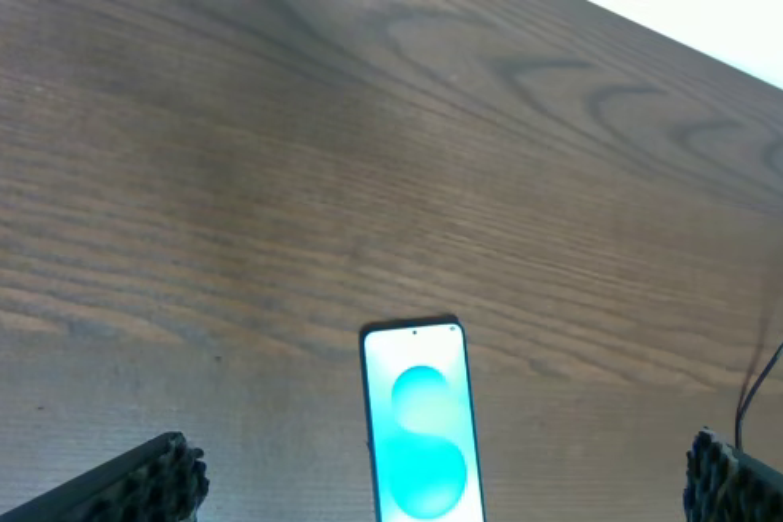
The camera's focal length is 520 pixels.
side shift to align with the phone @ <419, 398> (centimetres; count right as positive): -2.0
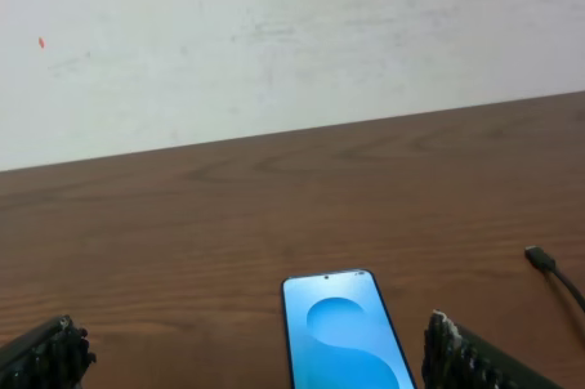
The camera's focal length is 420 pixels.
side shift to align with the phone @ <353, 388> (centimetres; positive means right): 5.8
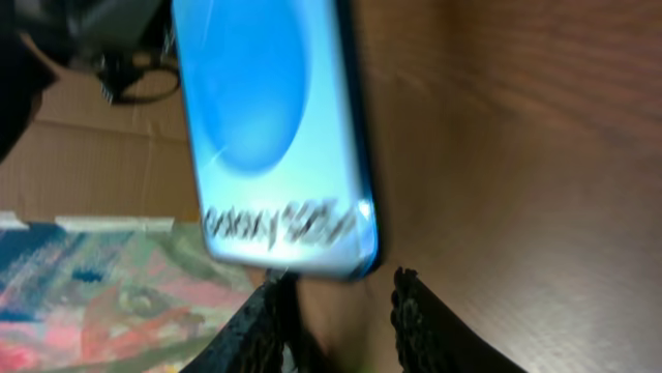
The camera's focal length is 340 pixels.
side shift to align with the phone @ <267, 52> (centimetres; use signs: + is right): -1.5
